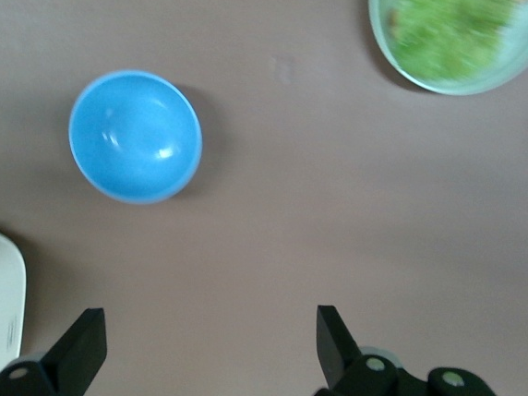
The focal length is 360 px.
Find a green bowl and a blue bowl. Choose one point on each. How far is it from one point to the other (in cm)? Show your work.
Green bowl: pixel (514, 63), depth ≈ 38.8 cm
Blue bowl: pixel (135, 133), depth ≈ 41.0 cm
Gap across the image ≈ 42.7 cm
Depth gap = 41.0 − 38.8 = 2.2 cm
Straight-line distance = √(gap across the image² + depth gap²) = √(42.7² + 2.2²) = 42.8 cm
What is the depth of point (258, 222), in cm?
44.9
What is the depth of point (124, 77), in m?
0.358
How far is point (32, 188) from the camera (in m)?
0.433
